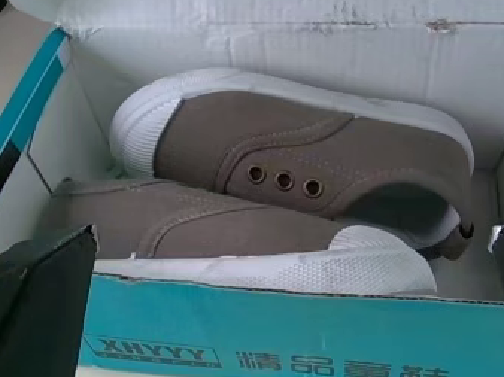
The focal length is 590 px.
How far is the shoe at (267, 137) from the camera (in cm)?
24.4
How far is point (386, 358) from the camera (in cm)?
19.5
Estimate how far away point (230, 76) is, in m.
0.251
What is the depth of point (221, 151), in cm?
24.0
